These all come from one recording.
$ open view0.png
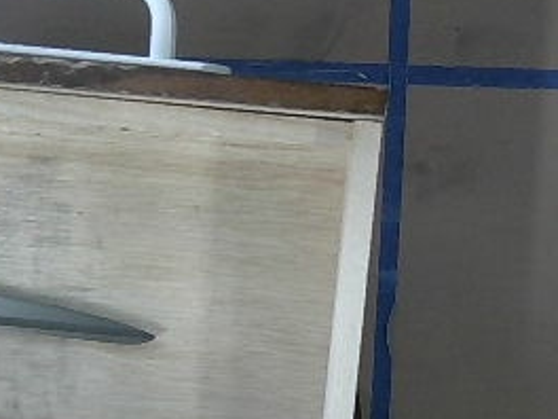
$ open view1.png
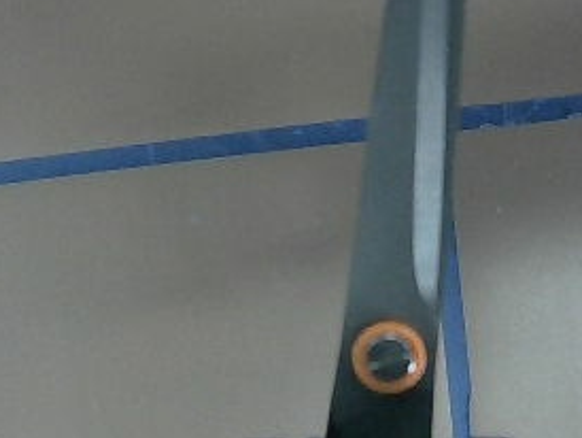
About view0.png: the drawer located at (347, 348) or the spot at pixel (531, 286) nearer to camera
In the depth comparison of the drawer located at (347, 348) and the spot at pixel (531, 286), the closer one is the drawer located at (347, 348).
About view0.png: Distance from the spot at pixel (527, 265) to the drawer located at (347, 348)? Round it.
Measured in 3D, the distance from the drawer located at (347, 348) to the spot at pixel (527, 265) is 17 centimeters.
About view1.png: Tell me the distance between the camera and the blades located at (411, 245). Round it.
The scene depth at the blades located at (411, 245) is 13 centimeters.
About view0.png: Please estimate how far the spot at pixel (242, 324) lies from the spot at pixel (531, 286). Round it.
Measured point to point, the spot at pixel (242, 324) and the spot at pixel (531, 286) are 19 centimeters apart.
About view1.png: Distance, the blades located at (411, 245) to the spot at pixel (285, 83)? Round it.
The estimated distance from the spot at pixel (285, 83) to the blades located at (411, 245) is 29 centimeters.
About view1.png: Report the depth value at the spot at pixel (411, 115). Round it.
The distance between the lens and the spot at pixel (411, 115) is 14 centimeters.
